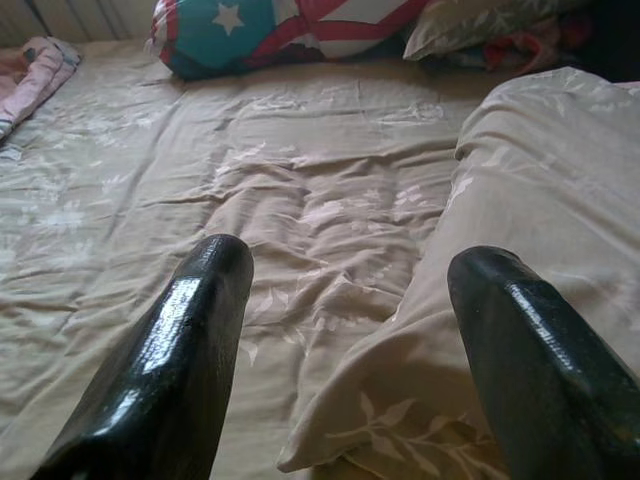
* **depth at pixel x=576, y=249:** 0.347 m
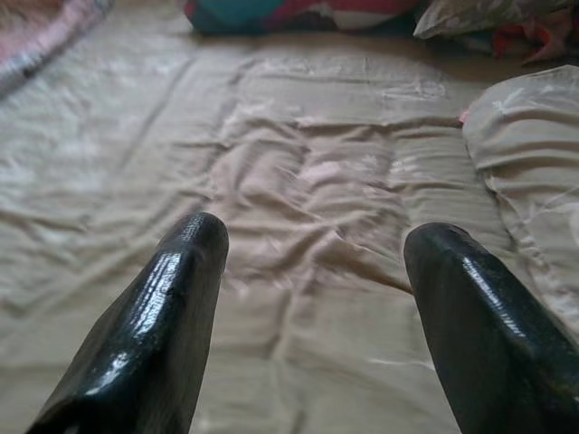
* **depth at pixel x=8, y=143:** 0.646 m
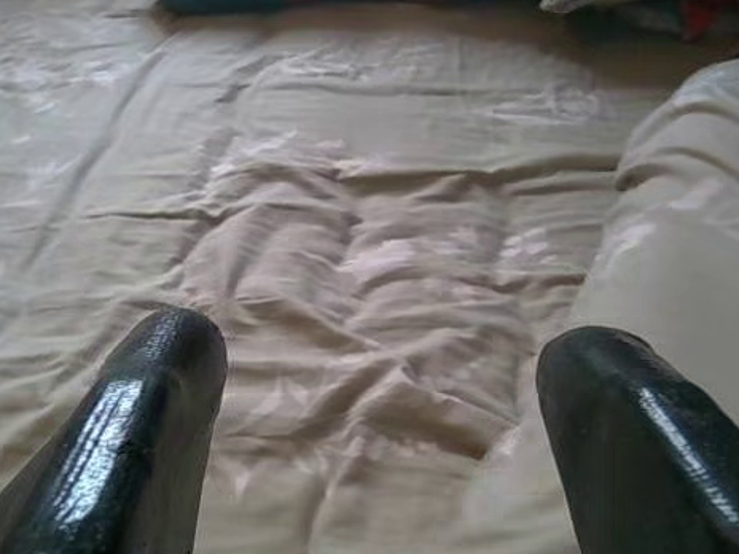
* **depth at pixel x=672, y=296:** 0.388 m
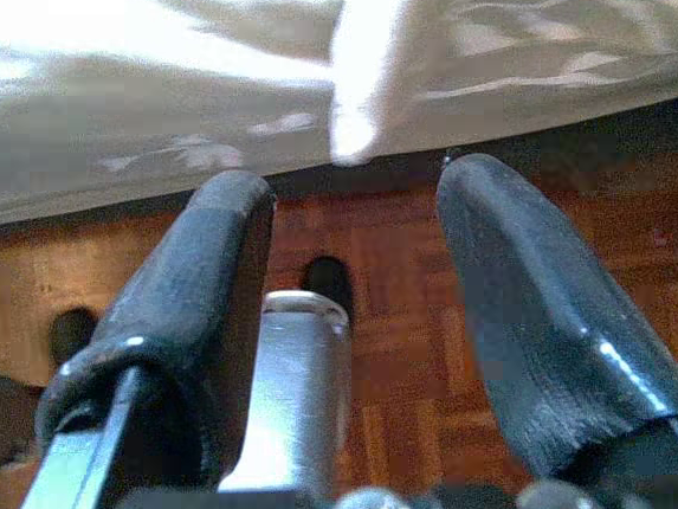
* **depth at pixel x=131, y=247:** 0.652 m
